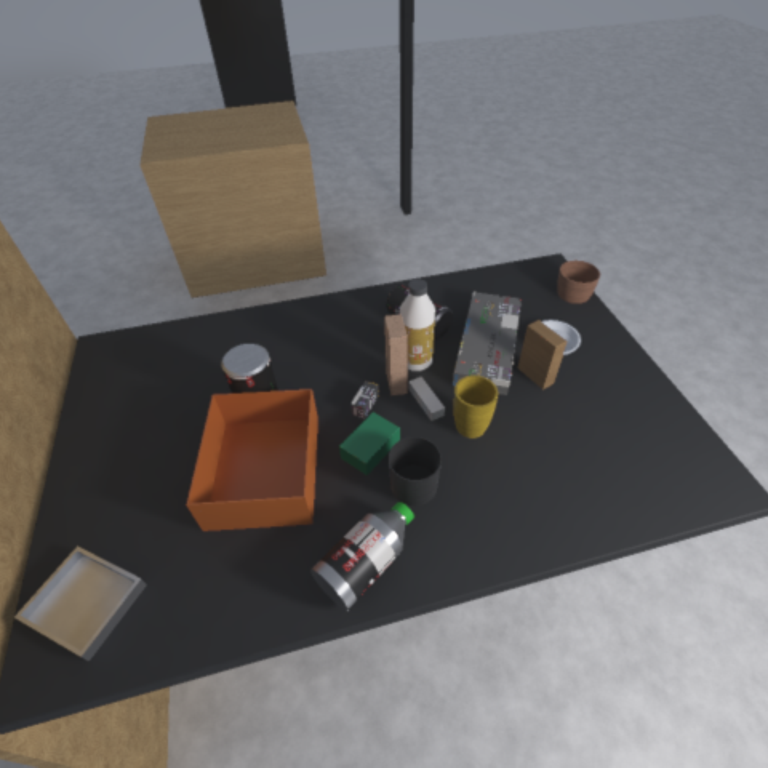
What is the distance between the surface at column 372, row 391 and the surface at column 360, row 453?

about 13.2 centimeters

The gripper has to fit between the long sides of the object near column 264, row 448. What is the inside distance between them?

about 15.2 centimeters

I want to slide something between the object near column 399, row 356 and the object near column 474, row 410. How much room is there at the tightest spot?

about 9.5 centimeters

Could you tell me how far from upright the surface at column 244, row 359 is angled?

about 90°

